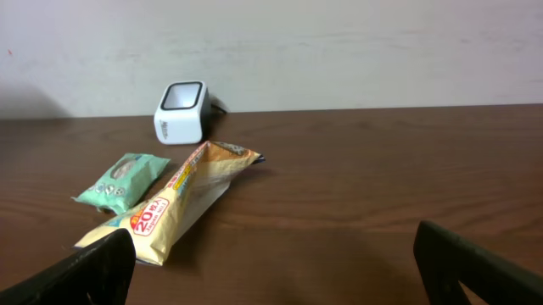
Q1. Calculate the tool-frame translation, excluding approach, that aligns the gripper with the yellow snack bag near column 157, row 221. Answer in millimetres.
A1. 101 mm left and 89 mm down

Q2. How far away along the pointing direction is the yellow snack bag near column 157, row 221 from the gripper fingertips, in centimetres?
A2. 12.6 cm

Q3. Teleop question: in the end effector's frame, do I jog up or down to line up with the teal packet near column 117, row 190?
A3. Down

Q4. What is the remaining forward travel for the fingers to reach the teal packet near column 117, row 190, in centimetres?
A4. 23.2 cm

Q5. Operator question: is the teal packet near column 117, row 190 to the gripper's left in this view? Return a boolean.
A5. True

